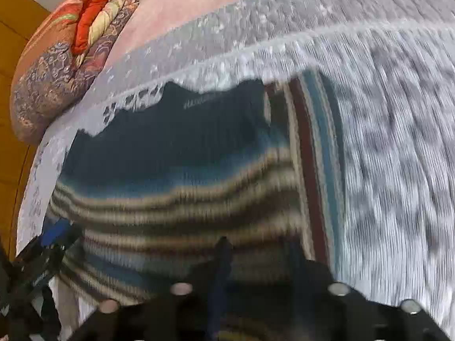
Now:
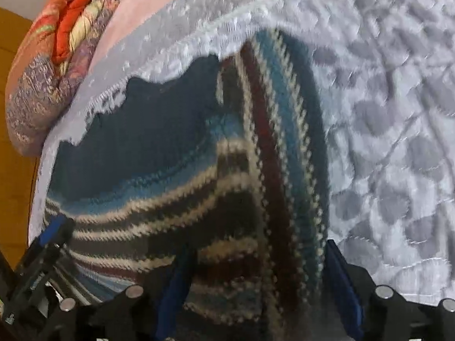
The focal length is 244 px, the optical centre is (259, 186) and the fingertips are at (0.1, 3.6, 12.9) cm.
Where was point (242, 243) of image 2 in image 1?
[287, 228]
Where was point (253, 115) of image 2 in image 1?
[298, 133]
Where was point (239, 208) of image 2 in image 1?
[286, 200]
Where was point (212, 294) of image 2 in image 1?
[255, 274]
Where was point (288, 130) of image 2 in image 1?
[325, 147]
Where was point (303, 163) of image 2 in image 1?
[335, 171]
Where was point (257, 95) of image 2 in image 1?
[302, 120]
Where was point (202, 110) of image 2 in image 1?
[249, 123]
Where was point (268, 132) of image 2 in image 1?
[309, 146]
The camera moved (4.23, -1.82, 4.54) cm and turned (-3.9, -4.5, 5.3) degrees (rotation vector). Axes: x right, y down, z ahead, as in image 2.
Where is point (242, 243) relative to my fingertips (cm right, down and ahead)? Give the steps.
Match in image 1: (287, 228)
Lens distortion: small
With the camera's turn undone = (287, 228) rotated by (3.9, 4.5, -5.3) degrees = (309, 208)
Parallax in x = 309 − 242 = 67 px
Pixels from centre = 309 − 259 = 50 px
Depth = (focal length × move right − pixels from centre × move ahead) ÷ parallax = (244 × 4.23 − 50 × 4.54) ÷ 67 = (1032.12 − 227) ÷ 67 = 805.12 ÷ 67 = 12.0 cm
Right of the camera = (x − centre x) × depth ÷ focal length = (242 − 259) × 12.0 ÷ 244 = -0.8 cm
Down from the camera = (y − centre y) × depth ÷ focal length = (243 − 186) × 12.0 ÷ 244 = 2.8 cm
Offset = (right, down, depth) − fingertips = (-0.8, 2.8, 12.0) − (0.1, 3.6, 12.9) = (-0.9, -0.8, -0.9) cm
Between the fingers? yes
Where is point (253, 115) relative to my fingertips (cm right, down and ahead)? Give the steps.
Match in image 1: (298, 133)
Lens distortion: small
With the camera's turn undone = (298, 133) rotated by (3.9, 4.5, -5.3) degrees = (313, 110)
Parallax in x = 313 − 253 = 60 px
Pixels from centre = 313 − 259 = 54 px
Depth = (focal length × move right − pixels from centre × move ahead) ÷ parallax = (244 × 4.23 − 54 × 4.54) ÷ 60 = (1032.12 − 245.16) ÷ 60 = 786.96 ÷ 60 = 13.1 cm
Right of the camera = (x − centre x) × depth ÷ focal length = (253 − 259) × 13.1 ÷ 244 = -0.3 cm
Down from the camera = (y − centre y) × depth ÷ focal length = (115 − 186) × 13.1 ÷ 244 = -3.8 cm
Offset = (right, down, depth) − fingertips = (-0.3, -3.8, 13.1) − (0.1, 3.6, 12.9) = (-0.4, -7.4, 0.2) cm
Between the fingers? no
